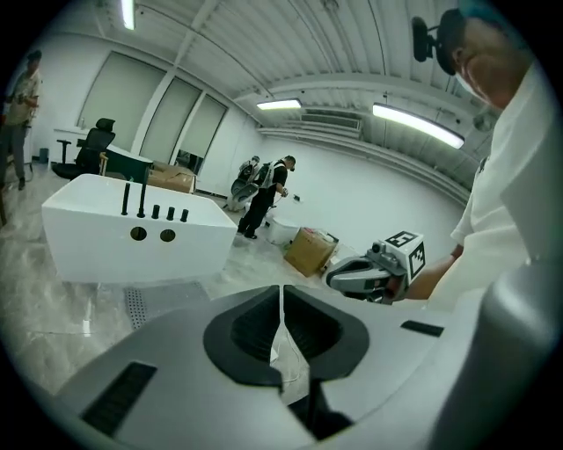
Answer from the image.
Can you tell how far pixel x=369, y=169 is from the camera (cm)?
Answer:
232.2 cm.
Say how far pixel x=186, y=201 is from pixel x=332, y=212. In cm, please.
Answer:
258.1 cm.
From where this photo was taken, how far away is pixel x=198, y=295 (cm)?
Answer:
92.1 cm.
